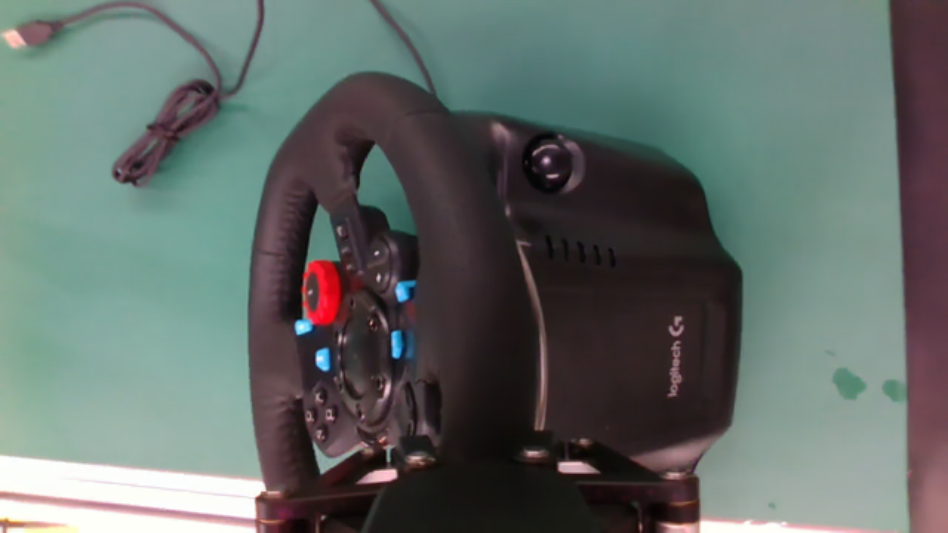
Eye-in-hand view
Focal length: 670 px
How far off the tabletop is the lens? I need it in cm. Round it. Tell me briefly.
The camera is at 48 cm.
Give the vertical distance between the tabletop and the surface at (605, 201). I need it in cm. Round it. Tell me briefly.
It's 12 cm up.
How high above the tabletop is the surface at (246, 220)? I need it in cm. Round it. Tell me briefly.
Its height is 0 cm.
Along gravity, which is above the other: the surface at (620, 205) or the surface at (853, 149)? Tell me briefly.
It's the surface at (620, 205).
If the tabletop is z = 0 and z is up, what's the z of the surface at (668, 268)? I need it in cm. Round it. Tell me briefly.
Its height is 11 cm.
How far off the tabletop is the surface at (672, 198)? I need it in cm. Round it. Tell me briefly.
Its height is 9 cm.
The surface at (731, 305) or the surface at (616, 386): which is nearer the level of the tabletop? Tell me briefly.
It's the surface at (731, 305).
